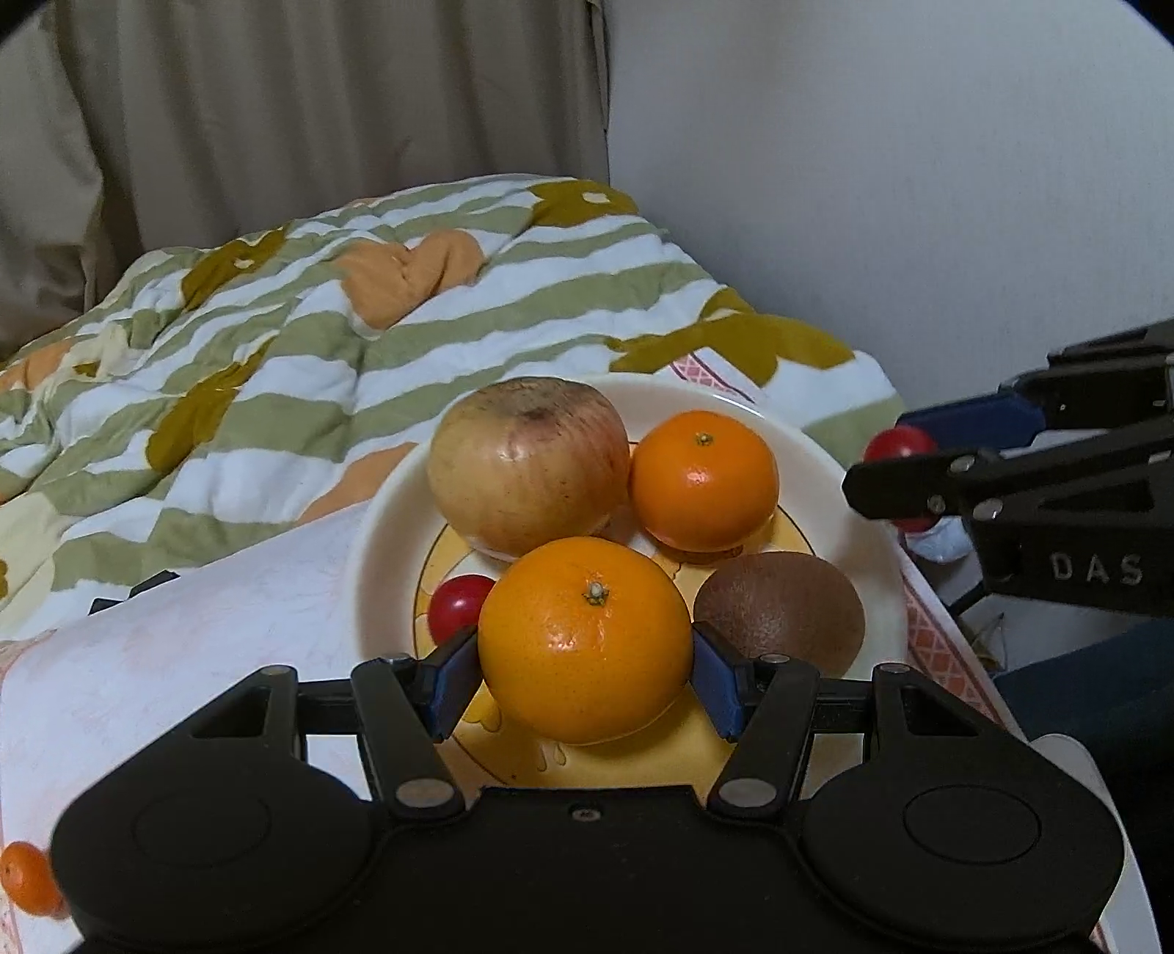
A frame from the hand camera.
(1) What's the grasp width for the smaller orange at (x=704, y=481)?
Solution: about 2.3 in
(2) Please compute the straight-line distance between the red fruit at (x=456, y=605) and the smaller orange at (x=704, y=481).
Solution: about 3.8 in
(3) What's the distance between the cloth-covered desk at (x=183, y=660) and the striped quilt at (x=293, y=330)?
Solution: about 19.8 in
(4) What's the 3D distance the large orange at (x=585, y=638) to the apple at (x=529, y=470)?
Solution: about 2.7 in
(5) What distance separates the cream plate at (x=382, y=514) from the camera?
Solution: about 7.8 in
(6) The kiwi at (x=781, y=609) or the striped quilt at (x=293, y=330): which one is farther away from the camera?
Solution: the striped quilt
